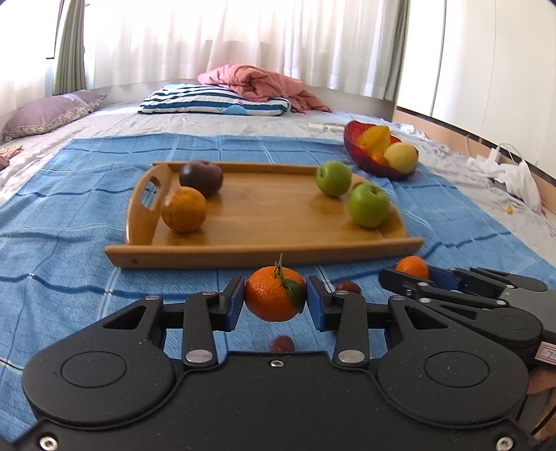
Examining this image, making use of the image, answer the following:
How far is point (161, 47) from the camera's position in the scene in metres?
1.277

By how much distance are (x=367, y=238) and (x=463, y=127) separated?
1.292 m

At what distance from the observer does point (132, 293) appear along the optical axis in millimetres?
210

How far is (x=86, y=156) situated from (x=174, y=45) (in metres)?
1.304

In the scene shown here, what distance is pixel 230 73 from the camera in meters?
1.088

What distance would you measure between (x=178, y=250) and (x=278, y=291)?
5.63 inches

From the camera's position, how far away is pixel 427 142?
1.139 metres

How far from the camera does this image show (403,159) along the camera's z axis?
55.6cm

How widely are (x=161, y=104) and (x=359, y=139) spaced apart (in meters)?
0.896

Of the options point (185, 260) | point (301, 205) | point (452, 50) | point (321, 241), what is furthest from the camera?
point (452, 50)

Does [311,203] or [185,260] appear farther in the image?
[311,203]

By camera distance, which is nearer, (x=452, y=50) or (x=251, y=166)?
(x=251, y=166)

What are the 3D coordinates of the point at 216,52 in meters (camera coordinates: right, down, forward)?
(-0.389, -1.070, 1.389)

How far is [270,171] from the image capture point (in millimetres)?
482

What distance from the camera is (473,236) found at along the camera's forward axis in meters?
0.381

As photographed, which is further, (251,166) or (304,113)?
(304,113)

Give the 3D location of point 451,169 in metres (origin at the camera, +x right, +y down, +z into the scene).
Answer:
(0.632, -0.177, 0.773)

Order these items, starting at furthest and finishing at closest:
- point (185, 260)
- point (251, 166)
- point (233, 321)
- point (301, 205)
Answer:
point (251, 166) > point (301, 205) > point (185, 260) > point (233, 321)

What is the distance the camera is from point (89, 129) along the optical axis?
78.0 centimetres

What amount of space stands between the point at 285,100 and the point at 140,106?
0.712 m

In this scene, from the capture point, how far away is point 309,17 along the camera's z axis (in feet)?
4.459

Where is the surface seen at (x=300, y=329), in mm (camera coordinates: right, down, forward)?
(20, 95, 208)

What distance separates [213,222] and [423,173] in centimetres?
59.9
